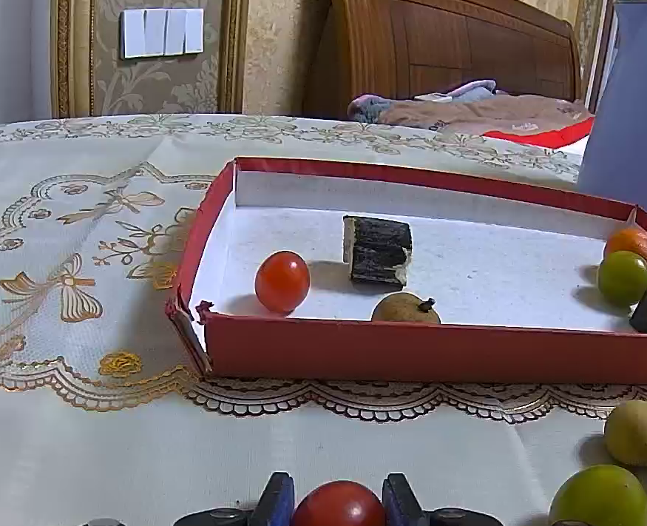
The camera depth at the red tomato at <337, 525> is 12.3 cm.
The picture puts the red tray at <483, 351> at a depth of 21.4 cm.
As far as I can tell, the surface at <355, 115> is 123.7 cm from the camera.
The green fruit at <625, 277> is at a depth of 29.4 cm.
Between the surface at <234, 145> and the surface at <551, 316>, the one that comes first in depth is the surface at <551, 316>.
